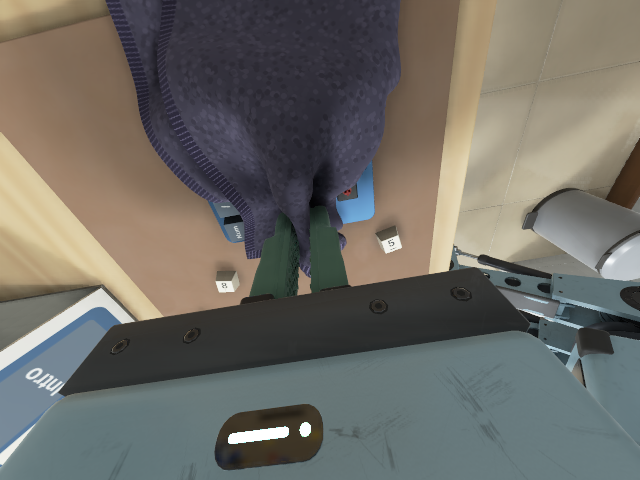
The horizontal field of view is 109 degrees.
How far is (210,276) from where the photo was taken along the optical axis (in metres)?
0.217

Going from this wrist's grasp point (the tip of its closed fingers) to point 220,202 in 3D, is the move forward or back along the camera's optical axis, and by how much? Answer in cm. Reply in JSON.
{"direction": "back", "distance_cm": 1.9}

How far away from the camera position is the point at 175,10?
0.105 meters

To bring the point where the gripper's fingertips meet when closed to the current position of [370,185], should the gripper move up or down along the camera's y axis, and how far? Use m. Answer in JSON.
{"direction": "up", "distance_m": 0.025}

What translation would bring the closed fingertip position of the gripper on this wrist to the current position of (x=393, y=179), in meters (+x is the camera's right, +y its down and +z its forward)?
(0.065, -0.033, 0.020)

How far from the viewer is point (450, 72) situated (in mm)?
136

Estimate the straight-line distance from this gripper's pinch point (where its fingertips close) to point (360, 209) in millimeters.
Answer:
43

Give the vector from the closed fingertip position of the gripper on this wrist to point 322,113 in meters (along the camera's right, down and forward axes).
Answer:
(0.011, -0.042, -0.053)

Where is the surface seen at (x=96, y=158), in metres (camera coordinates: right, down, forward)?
(-0.150, -0.055, 0.155)

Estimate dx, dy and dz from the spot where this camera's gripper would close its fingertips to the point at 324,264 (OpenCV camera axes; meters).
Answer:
(0.012, 0.022, -0.056)

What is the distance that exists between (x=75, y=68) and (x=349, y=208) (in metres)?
0.178

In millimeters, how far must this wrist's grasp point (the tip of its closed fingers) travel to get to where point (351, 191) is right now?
37

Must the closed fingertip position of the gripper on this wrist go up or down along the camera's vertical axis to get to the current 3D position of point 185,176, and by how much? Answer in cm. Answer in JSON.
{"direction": "up", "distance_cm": 2.2}

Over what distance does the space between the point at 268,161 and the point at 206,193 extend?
46mm

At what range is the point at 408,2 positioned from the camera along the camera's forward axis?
0.390ft

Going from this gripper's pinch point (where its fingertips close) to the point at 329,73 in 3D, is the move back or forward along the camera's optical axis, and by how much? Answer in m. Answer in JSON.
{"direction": "back", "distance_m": 0.053}

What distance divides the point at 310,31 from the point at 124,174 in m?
0.152

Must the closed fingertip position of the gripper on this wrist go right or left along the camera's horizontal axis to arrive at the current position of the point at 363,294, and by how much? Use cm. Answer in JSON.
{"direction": "right", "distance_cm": 2.2}

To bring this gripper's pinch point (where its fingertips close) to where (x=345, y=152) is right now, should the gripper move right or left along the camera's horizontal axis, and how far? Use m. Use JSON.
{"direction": "right", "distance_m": 0.023}

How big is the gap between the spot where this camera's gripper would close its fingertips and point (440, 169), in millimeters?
108
